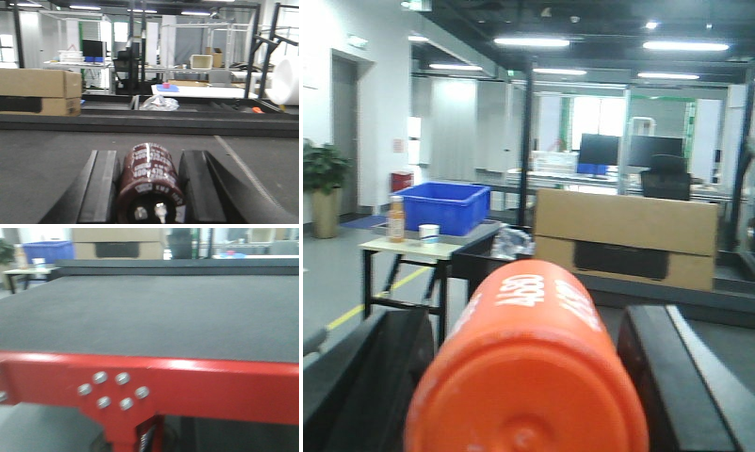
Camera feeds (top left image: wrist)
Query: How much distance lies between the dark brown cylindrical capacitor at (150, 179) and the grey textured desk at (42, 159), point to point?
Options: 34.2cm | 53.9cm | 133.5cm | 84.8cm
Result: 84.8cm
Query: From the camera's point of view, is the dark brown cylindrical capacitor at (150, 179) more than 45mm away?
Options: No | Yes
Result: Yes
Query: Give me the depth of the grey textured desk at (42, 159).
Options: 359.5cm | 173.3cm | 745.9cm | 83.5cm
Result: 83.5cm
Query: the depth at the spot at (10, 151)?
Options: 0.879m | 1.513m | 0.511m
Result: 0.879m
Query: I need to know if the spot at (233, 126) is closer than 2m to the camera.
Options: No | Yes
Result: Yes
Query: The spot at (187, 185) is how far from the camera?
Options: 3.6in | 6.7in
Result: 3.6in
